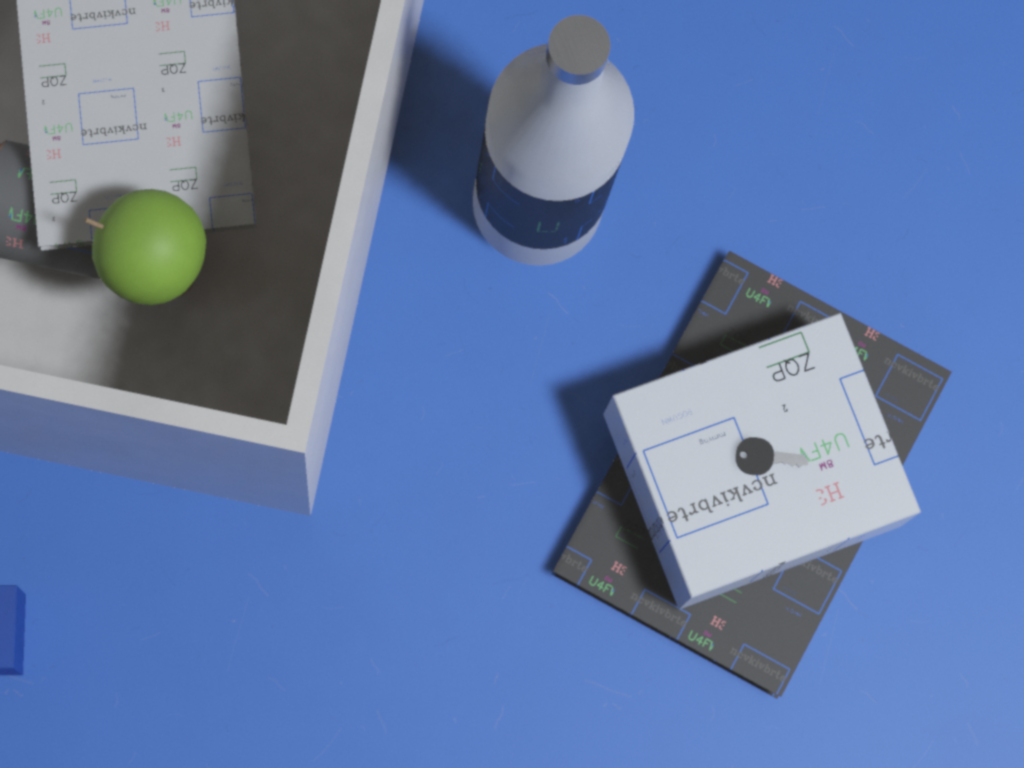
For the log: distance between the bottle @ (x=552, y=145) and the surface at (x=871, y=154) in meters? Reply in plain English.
A string stretched from the bottle @ (x=552, y=145) to the surface at (x=871, y=154) would measure 0.30m.

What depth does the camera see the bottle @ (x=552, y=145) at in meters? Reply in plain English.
Seen from the camera, the bottle @ (x=552, y=145) lies at a depth of 1.43m.

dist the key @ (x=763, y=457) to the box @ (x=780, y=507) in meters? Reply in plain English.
A straight line from the key @ (x=763, y=457) to the box @ (x=780, y=507) would be 0.03m long.

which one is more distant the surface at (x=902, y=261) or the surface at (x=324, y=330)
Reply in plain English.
Of the surface at (x=902, y=261) and the surface at (x=324, y=330), the one with the larger depth is the surface at (x=902, y=261).

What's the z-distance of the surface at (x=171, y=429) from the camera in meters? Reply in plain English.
The camera is separated from the surface at (x=171, y=429) by 1.40m.

